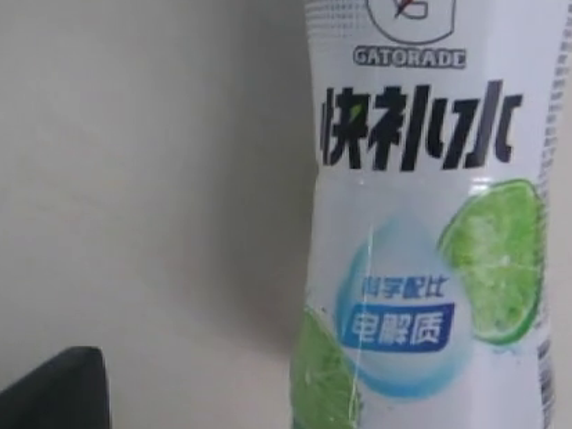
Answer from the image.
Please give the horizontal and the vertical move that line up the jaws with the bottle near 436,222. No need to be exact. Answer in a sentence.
The gripper is lined up with the bottle near 436,222 once it moves 21 millimeters to the right and 18 millimeters up.
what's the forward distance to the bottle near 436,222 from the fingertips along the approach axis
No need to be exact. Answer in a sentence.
The approach depth from the fingertips to the bottle near 436,222 is about 35 millimeters.
